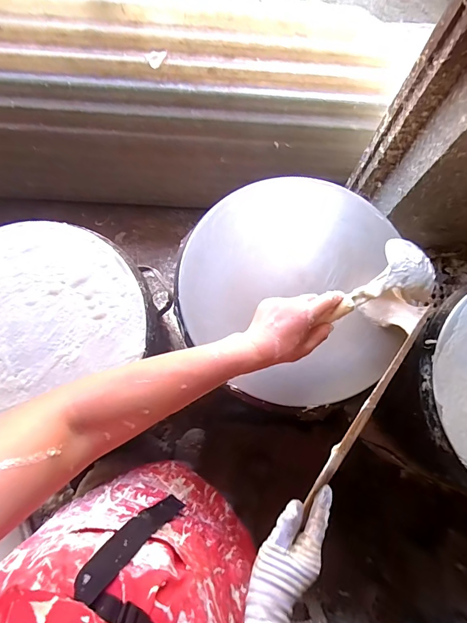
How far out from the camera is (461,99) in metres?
0.635

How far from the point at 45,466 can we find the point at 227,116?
113.1 centimetres

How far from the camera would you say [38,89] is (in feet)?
3.873

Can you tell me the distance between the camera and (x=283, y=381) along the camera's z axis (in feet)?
1.809

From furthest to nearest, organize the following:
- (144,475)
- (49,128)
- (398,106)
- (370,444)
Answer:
1. (49,128)
2. (370,444)
3. (398,106)
4. (144,475)

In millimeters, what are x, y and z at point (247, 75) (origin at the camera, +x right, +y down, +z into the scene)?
(43, -693, 1068)

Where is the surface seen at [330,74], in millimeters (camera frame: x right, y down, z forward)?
(292, -714, 1094)

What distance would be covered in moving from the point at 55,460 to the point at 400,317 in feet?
1.528

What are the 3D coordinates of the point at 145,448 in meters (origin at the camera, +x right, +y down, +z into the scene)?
(-0.279, 0.432, 1.147)

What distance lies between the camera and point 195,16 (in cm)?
104.0

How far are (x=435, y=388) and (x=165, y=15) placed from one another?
1.232 m

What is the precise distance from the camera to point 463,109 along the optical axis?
2.059 feet

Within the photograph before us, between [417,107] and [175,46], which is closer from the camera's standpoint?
[417,107]

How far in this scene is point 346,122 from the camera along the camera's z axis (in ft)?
3.616

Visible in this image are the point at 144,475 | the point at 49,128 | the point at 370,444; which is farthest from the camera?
the point at 49,128

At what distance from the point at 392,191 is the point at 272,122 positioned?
0.458 meters

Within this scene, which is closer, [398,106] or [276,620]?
[276,620]

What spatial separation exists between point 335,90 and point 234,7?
0.372 metres

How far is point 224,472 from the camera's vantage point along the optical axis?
118.9 cm

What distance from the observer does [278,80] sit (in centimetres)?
107.8

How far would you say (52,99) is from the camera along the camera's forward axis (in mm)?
1150

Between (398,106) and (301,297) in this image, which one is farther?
(398,106)

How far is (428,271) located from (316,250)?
0.174 meters
